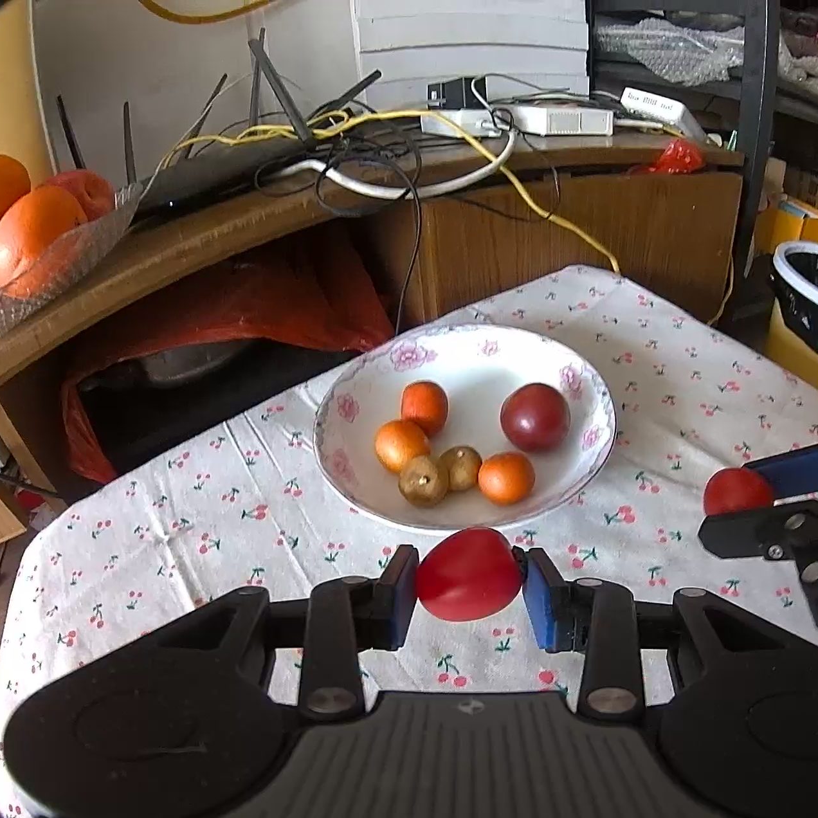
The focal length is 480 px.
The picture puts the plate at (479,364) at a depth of 34.6cm.
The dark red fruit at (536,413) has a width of 4.1cm.
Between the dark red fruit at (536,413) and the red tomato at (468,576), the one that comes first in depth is the red tomato.
